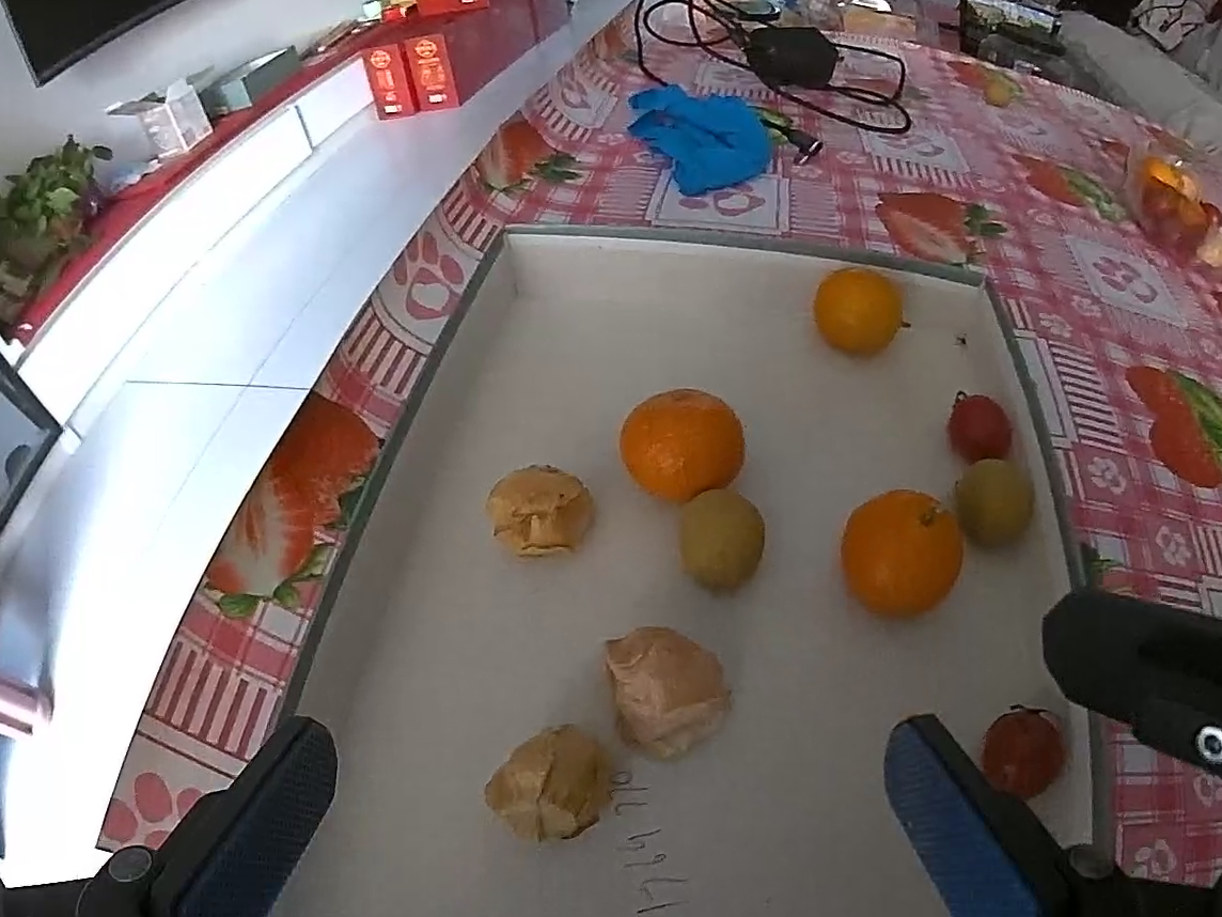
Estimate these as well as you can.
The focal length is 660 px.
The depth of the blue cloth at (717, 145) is 34.2 cm.
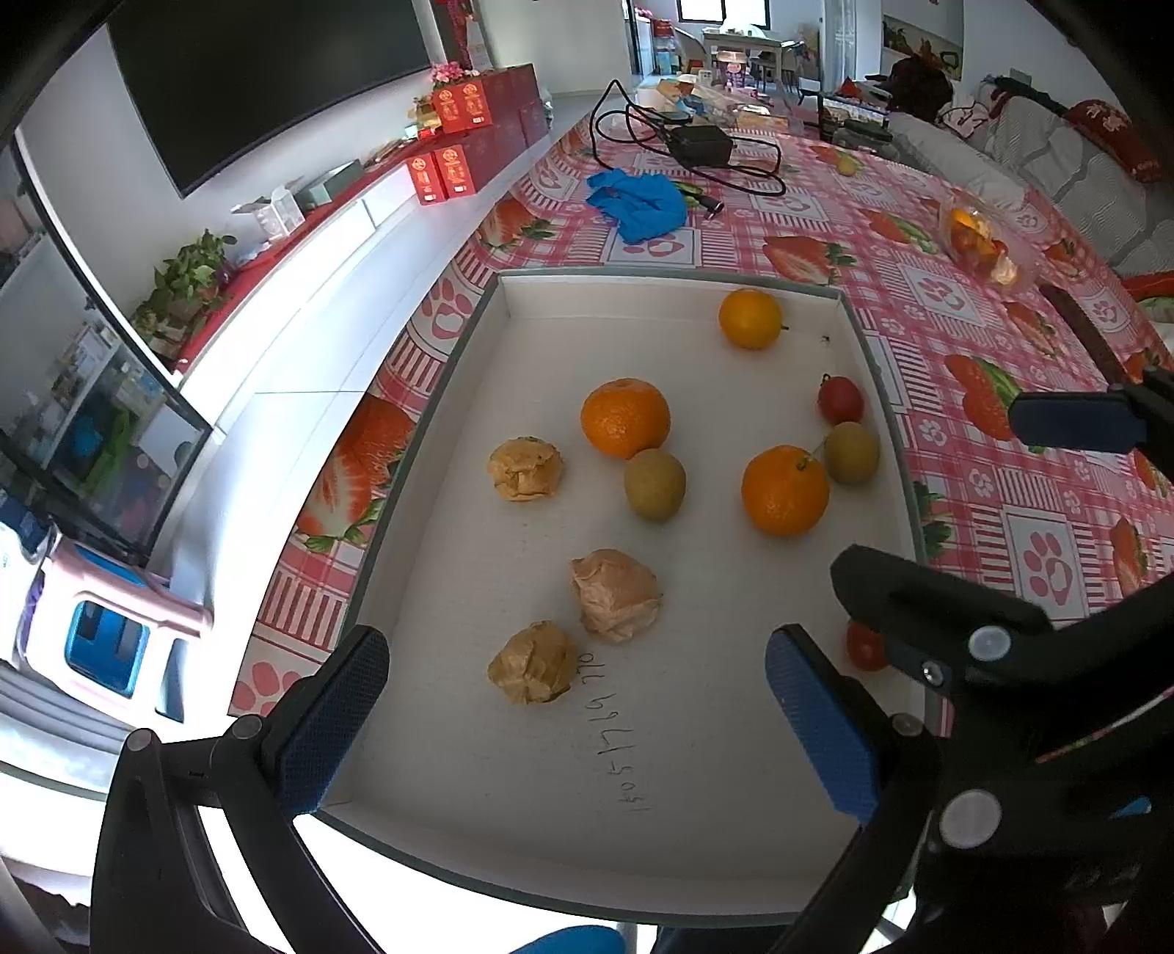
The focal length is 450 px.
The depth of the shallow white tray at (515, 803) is 13.4 cm.
